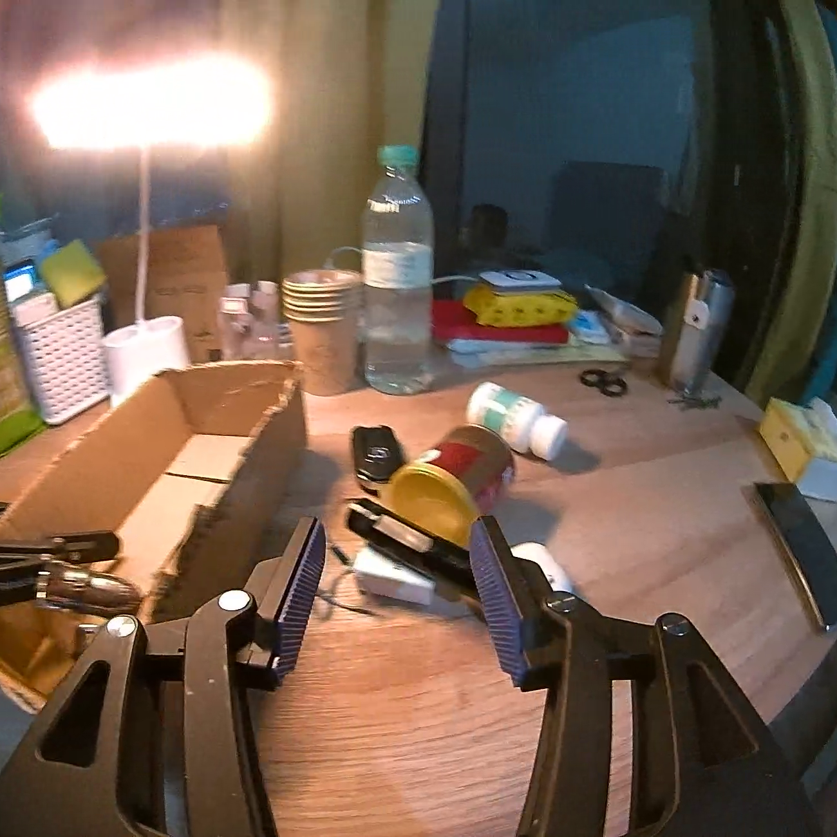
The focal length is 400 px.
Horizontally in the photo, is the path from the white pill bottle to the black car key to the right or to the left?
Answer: left
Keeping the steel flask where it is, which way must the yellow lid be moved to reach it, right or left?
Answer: right
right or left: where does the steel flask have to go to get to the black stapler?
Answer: left
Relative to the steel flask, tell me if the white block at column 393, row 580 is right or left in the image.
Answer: left
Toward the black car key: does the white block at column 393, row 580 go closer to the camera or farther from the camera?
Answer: farther
